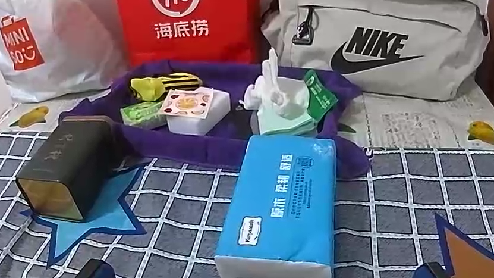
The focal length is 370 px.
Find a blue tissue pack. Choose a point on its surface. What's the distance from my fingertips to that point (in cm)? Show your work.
Where the fingertips would meet: at (266, 261), depth ≈ 12.9 cm
Blue tissue pack: at (277, 237), depth ≈ 27.0 cm
Ahead = object depth − fingertip depth = 27.0 − 12.9 = 14.1 cm
Right of the fingertips ≈ 0.9 cm
Down from the fingertips ≈ 2.1 cm
Distance = √(ahead² + right² + down²) = √(14.1² + 0.9² + 2.1²) = 14.3 cm
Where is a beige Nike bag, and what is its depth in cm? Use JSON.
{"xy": [399, 38], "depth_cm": 50.4}
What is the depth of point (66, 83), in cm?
57.2
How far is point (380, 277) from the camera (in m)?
0.298
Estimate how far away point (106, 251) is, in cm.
33.3
